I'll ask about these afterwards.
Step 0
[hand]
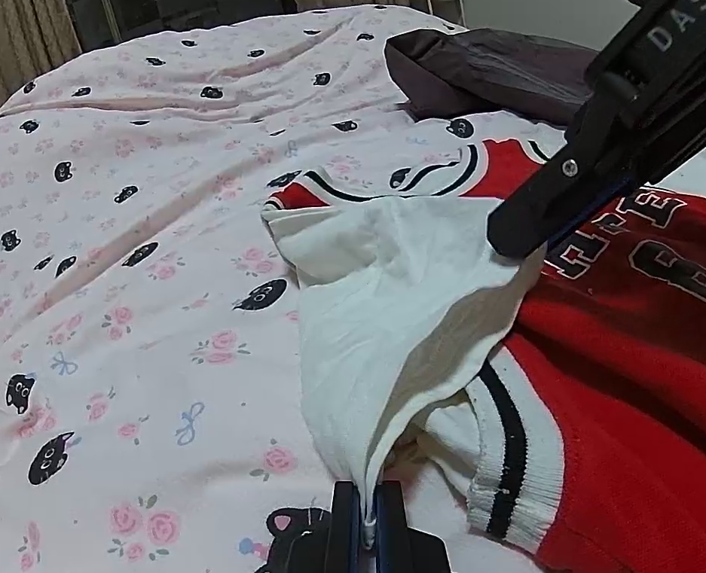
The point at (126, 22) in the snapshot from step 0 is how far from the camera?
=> 155.6 cm
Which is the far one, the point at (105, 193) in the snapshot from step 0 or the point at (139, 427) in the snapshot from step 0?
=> The point at (105, 193) in the snapshot from step 0
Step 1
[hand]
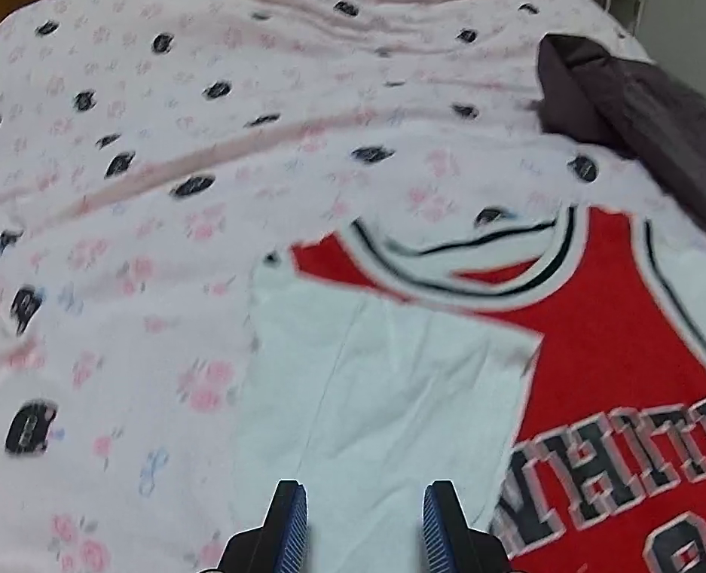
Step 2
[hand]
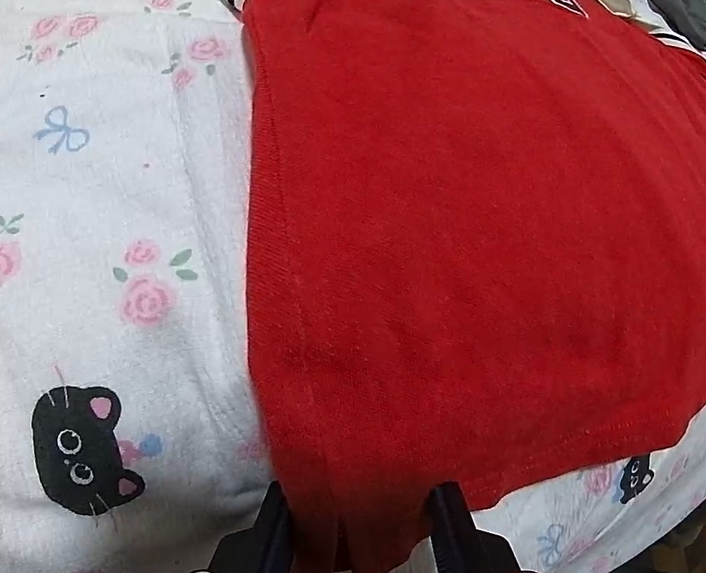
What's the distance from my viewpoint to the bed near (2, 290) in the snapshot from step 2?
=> 8.7 cm
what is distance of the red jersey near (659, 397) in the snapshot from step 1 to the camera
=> 16.5 cm
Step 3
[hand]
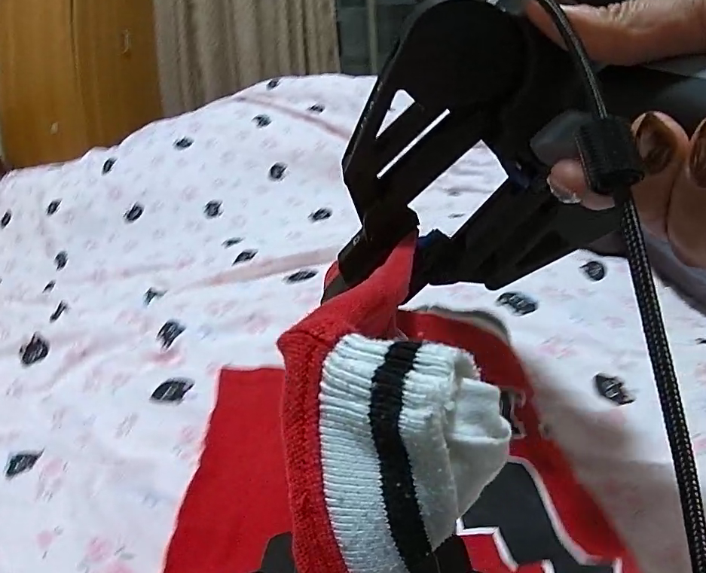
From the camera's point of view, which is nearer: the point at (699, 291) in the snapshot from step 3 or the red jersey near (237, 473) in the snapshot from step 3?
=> The red jersey near (237, 473) in the snapshot from step 3
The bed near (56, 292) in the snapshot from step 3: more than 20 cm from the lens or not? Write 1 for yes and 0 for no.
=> 1
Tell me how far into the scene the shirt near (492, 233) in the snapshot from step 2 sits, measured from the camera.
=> 10.8 cm
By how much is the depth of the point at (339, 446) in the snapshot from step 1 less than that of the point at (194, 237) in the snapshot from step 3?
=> 51.5 cm
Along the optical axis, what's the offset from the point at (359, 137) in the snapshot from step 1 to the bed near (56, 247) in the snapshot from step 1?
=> -8.4 cm
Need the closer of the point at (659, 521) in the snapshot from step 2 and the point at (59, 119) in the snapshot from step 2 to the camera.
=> The point at (59, 119) in the snapshot from step 2
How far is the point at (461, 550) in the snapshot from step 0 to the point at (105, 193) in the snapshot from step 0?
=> 60.5 cm
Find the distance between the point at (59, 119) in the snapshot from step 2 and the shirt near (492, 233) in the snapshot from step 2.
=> 12.0 cm
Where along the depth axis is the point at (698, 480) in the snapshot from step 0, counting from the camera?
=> 8.4 cm
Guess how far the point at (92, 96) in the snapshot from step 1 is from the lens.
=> 48.0 cm
